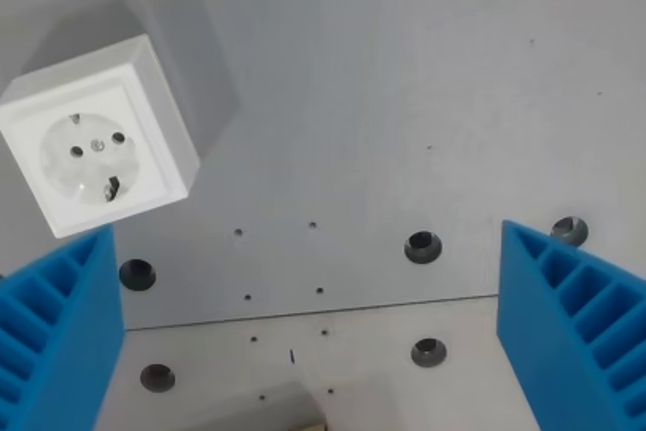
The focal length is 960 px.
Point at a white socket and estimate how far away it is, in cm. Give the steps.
Pixel: (89, 124)
Edges: (19, 165), (179, 110)
Span in the image = sqrt((179 - 19)^2 + (165 - 110)^2) = 169 px
True span: about 7.1 cm
Distance = focal length * true span / span in the image = 960 * 7.1 / 169 = 40.3 cm
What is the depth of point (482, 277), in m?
0.472
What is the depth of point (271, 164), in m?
0.445
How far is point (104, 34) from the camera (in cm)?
41.7
